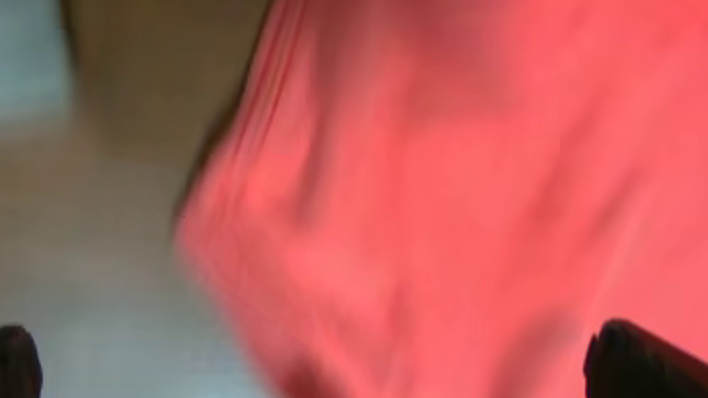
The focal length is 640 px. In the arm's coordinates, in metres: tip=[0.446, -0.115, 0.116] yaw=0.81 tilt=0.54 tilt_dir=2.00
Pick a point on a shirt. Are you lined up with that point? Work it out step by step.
Shirt: at (527, 131)
Spot straight below the gripper: (233, 247)
Gap right in the image ≈ 0.106 m
Gap up in the image ≈ 0.041 m
Image right, in the arm's axes = (cos(yaw), sin(yaw)) = (cos(0.81), sin(0.81)) = (0.689, 0.724)
Image up, in the arm's axes = (-sin(yaw), cos(yaw)) = (-0.724, 0.689)
Move = gap right × image right + gap up × image up = 0.106 × (0.689, 0.724) + 0.041 × (-0.724, 0.689) = (0.043, 0.105) m
Target = tip + move = (0.446, -0.115) + (0.043, 0.105) = (0.489, -0.010) m
Distance to move = √(0.043² + 0.105²) = 0.113 m
Lined up (within 0.02 m)? 0.113 ≥ 0.02, so no
